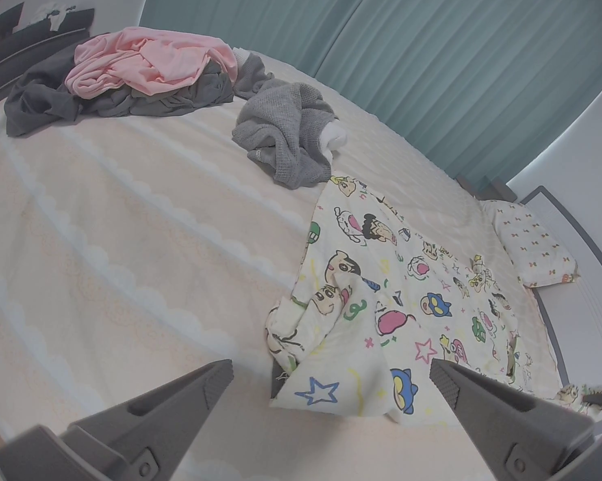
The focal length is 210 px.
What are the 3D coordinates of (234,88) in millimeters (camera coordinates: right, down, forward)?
(-153, -334, 407)

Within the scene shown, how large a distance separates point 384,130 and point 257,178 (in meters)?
0.90

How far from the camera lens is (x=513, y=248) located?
730 mm

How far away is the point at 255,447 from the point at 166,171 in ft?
0.85

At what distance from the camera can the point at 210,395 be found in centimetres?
7.2

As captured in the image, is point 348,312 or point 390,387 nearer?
point 390,387

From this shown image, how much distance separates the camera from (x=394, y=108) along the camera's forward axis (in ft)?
3.98

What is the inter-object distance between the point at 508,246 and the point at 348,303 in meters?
1.16

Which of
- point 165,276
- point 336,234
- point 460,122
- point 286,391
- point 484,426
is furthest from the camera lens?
point 460,122

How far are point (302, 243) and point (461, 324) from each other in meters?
0.27

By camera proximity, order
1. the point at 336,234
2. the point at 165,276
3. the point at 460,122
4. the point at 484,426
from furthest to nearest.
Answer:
the point at 460,122 → the point at 336,234 → the point at 165,276 → the point at 484,426

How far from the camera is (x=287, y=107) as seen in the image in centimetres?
25.5

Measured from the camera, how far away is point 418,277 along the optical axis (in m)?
0.27

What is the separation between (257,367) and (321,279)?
0.10 metres

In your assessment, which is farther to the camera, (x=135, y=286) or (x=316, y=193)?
(x=316, y=193)

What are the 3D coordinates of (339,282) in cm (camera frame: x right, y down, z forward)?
(3.6, 3.9, 19.3)

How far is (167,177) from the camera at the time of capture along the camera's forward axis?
8.06 inches

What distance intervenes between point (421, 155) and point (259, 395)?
4.072 ft

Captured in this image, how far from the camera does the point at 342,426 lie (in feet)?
0.39

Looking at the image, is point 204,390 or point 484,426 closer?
point 484,426

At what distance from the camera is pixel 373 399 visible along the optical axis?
0.376 ft

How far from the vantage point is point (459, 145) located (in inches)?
47.88

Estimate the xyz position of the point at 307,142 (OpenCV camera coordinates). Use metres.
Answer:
(0.008, -0.146, 0.302)
